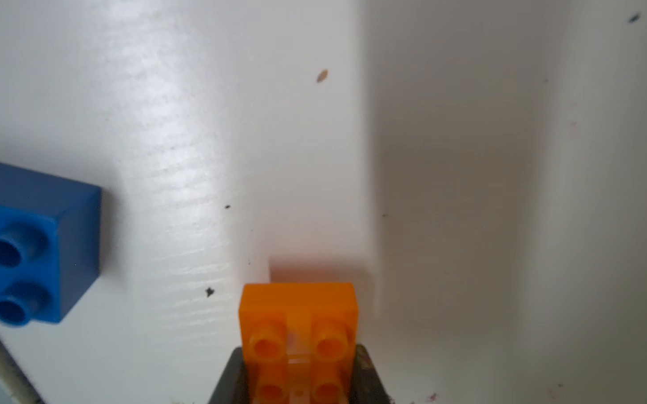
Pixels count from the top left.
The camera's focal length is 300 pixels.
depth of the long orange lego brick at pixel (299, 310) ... 8.3 cm
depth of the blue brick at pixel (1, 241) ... 6.7 cm
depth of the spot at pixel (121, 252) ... 9.3 cm
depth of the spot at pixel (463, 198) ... 10.9 cm
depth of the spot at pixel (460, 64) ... 9.0 cm
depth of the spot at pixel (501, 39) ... 9.0 cm
